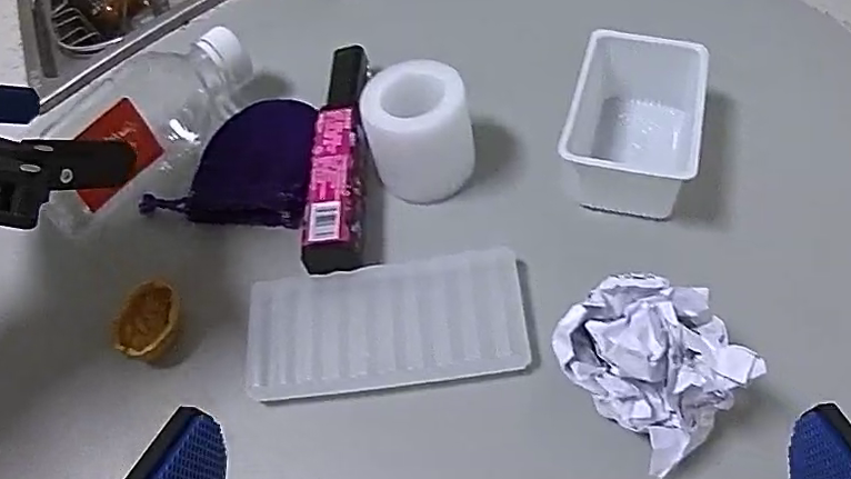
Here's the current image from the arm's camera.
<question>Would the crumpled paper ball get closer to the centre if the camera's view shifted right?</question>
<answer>yes</answer>
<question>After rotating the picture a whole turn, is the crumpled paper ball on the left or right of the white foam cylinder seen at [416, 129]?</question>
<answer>right</answer>
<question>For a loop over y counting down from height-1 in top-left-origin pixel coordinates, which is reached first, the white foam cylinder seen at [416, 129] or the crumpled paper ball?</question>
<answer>the crumpled paper ball</answer>
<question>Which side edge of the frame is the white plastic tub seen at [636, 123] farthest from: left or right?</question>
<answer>left</answer>
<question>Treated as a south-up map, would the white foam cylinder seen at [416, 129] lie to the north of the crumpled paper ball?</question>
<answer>no</answer>
